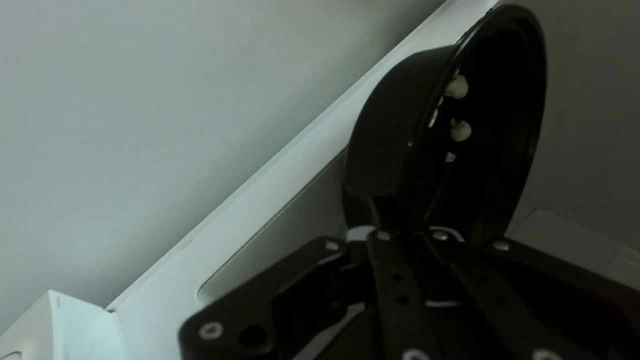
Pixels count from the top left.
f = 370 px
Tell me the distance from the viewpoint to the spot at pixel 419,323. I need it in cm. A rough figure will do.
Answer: 8 cm.
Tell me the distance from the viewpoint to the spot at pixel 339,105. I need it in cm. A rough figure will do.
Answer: 27 cm.
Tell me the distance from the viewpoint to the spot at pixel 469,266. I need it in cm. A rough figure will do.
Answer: 10 cm.
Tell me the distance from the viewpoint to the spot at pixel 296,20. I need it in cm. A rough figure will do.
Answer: 24 cm.
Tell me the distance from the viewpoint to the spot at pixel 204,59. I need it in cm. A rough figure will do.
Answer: 21 cm.
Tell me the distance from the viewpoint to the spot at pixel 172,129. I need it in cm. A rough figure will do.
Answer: 22 cm.
